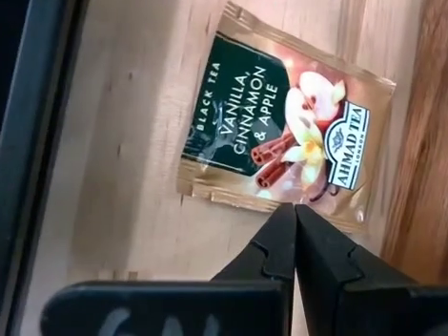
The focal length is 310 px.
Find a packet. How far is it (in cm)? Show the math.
Location: (291, 113)
Edges: (268, 210), (310, 46)
Apparent size = √((310 - 268)² + (210 - 46)²) = 169 px
Actual size ≈ 6.3 cm
Distance = focal length · actual size / apparent size = 310 · 6.3 / 169 = 11.6 cm
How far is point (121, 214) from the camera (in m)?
0.09
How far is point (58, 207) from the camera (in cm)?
8.6
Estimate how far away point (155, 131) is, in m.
0.10
